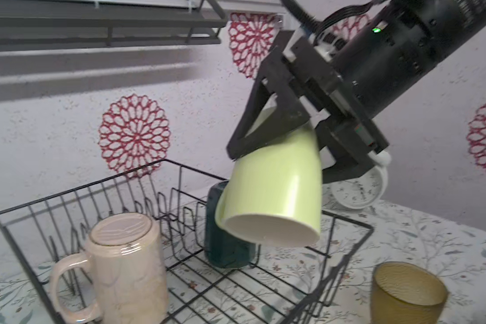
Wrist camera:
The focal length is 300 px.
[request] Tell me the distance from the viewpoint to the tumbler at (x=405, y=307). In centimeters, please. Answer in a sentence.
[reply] The camera sees the tumbler at (x=405, y=307) at a depth of 31.5 centimeters.
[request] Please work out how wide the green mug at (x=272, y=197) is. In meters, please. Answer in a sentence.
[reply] The green mug at (x=272, y=197) has a width of 0.076 meters.
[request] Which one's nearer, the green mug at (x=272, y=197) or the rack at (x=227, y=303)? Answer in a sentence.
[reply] In the comparison between the green mug at (x=272, y=197) and the rack at (x=227, y=303), the closer to the camera is the green mug.
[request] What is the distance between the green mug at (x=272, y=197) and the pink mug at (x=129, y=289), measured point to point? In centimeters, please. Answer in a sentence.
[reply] The Euclidean distance from the green mug at (x=272, y=197) to the pink mug at (x=129, y=289) measures 19.8 centimeters.
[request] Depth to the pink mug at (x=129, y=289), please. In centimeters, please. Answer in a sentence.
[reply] Measured from the camera, the pink mug at (x=129, y=289) is 33.2 centimeters away.
